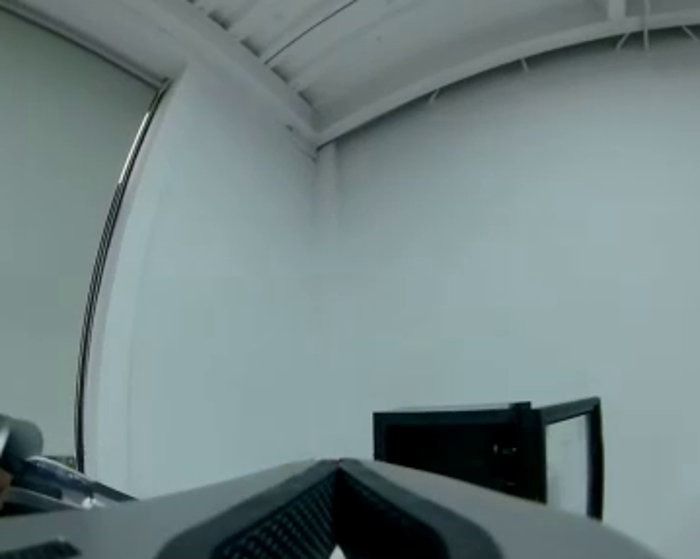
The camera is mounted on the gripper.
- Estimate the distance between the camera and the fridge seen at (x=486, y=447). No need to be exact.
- 60 cm
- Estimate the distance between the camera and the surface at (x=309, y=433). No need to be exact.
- 134 cm
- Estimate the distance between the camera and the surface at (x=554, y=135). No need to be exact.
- 122 cm
